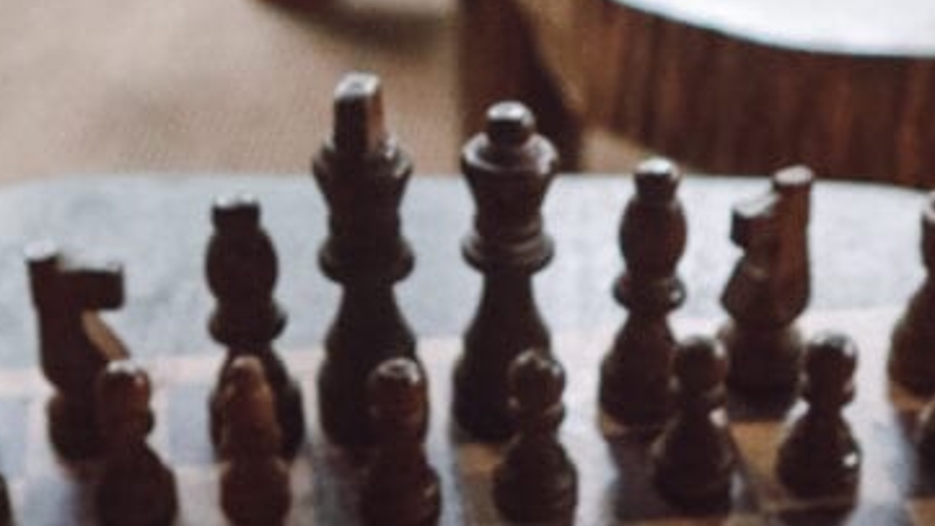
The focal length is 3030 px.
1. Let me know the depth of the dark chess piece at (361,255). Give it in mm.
That's 721mm.
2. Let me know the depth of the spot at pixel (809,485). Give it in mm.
That's 718mm.
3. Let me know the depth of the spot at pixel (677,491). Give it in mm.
That's 717mm.
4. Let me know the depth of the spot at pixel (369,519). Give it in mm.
That's 706mm.
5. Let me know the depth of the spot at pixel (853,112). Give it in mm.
That's 960mm.
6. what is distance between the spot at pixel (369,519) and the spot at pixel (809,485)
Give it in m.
They're about 0.105m apart.
